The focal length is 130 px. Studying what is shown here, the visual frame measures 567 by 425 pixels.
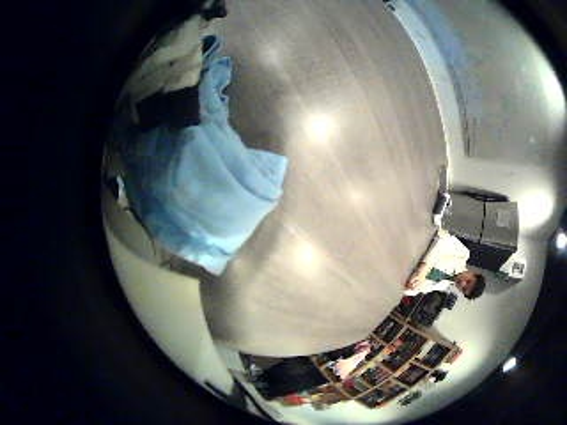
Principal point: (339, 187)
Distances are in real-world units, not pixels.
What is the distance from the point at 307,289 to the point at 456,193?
244.1 centimetres

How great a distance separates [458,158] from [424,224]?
1.701 metres

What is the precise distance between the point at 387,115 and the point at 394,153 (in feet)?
0.286

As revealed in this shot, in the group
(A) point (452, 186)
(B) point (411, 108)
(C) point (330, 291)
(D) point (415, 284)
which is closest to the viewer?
(C) point (330, 291)

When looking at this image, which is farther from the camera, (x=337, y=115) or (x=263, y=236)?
(x=337, y=115)

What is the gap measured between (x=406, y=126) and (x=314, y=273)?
16.03 inches

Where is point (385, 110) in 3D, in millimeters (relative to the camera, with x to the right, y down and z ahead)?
(101, -171, 263)

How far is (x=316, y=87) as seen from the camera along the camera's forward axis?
0.166 meters

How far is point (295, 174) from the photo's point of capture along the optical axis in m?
0.165

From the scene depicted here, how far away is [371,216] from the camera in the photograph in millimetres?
266

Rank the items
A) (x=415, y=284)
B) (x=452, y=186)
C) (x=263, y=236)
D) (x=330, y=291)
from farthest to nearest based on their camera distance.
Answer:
(x=452, y=186), (x=415, y=284), (x=330, y=291), (x=263, y=236)

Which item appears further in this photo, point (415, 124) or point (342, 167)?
point (415, 124)

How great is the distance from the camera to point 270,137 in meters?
0.142

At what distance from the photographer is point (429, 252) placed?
1.932ft

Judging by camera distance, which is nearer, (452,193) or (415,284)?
(415,284)

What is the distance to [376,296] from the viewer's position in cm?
34.3

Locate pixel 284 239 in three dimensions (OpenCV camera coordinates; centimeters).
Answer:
(-7.4, 7.1, 16.3)

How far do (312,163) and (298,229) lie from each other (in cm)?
9.3

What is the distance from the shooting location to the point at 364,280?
284 millimetres

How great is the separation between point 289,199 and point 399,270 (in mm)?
471

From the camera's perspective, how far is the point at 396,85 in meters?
0.286

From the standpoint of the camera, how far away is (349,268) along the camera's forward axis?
9.72 inches

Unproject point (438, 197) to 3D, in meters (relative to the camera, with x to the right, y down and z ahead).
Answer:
(0.498, 0.052, 0.576)
